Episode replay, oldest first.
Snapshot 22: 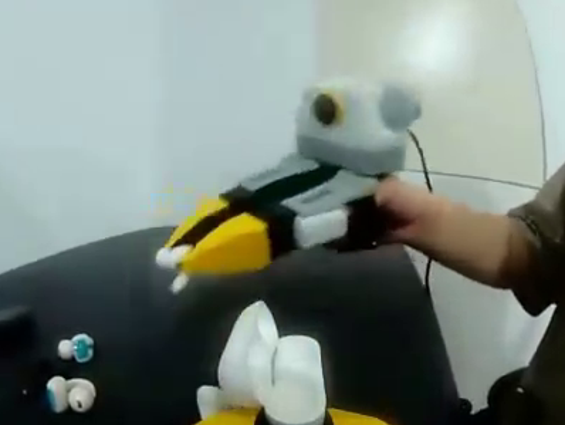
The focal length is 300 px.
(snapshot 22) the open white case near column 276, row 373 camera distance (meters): 0.10
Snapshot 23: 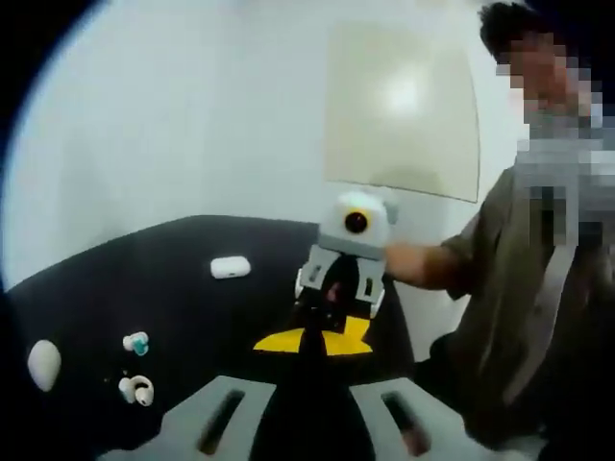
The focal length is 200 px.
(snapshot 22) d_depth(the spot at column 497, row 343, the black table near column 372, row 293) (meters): 0.35
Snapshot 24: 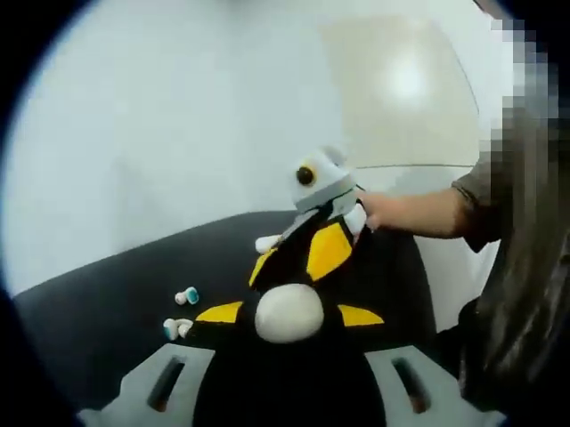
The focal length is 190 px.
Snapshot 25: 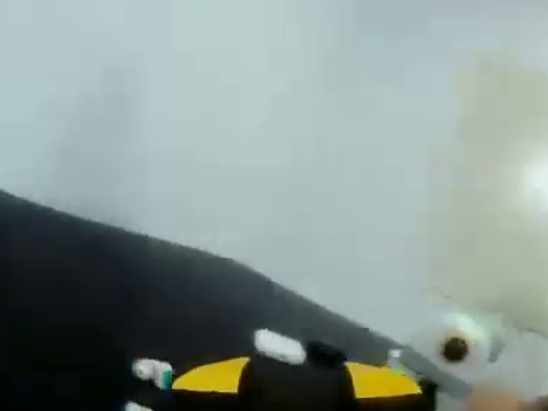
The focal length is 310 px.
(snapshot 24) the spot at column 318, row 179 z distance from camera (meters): 0.22
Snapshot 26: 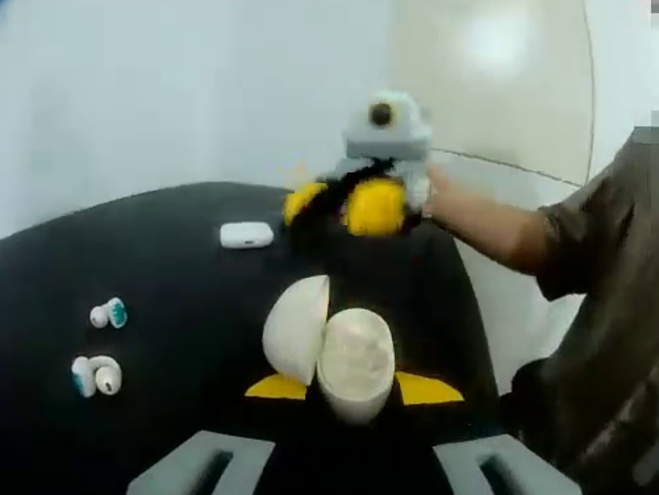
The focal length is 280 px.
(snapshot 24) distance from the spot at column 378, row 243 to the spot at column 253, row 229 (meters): 0.33
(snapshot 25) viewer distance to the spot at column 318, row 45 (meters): 0.91
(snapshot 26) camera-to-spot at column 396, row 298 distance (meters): 0.21
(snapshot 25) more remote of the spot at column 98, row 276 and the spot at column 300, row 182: spot at column 300, row 182
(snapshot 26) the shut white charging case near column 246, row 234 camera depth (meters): 0.29
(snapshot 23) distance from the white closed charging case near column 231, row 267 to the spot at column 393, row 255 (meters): 0.25
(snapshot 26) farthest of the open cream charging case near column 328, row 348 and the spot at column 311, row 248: spot at column 311, row 248
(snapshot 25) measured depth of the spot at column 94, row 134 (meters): 0.51
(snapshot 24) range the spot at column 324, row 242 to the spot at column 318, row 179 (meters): 0.11
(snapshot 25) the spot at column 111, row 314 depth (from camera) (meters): 0.24
